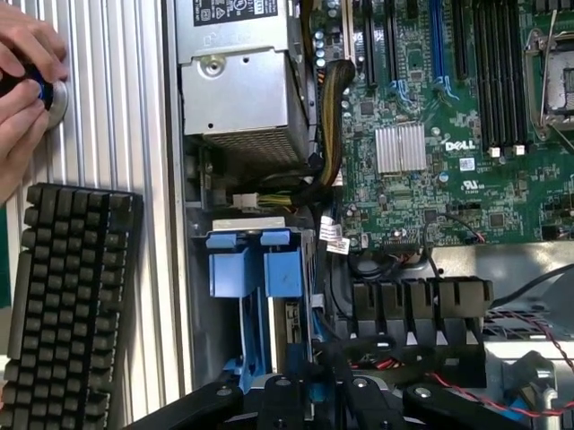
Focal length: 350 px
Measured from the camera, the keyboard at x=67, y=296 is 36 cm away.
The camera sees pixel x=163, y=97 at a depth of 39 cm.
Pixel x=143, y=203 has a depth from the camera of 38 cm.
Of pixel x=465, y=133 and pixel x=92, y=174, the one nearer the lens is pixel x=465, y=133.
